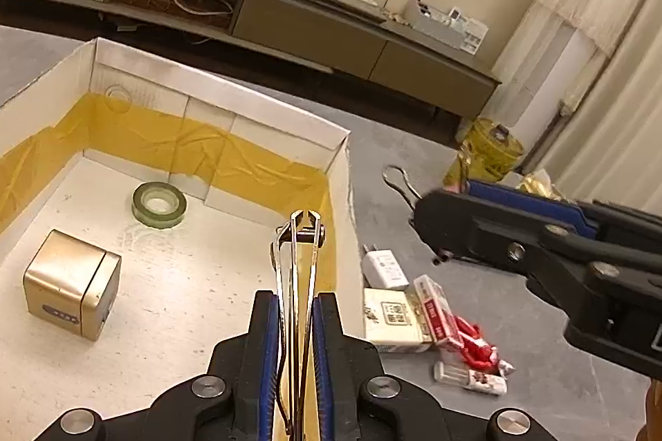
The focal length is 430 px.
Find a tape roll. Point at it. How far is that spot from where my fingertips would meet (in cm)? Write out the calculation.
Where the fingertips would meet: pixel (292, 304), depth ≈ 13.1 cm
Tape roll: pixel (156, 203), depth ≈ 36.0 cm
Ahead = object depth - fingertip depth = 36.0 - 13.1 = 22.9 cm
Right of the fingertips ≈ -11.9 cm
Down from the fingertips ≈ -2.6 cm
Distance = √(ahead² + right² + down²) = √(22.9² + (-11.9)² + (-2.6)²) = 25.9 cm
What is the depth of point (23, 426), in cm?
18.6
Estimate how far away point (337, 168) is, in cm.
32.5
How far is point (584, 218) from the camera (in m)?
0.135
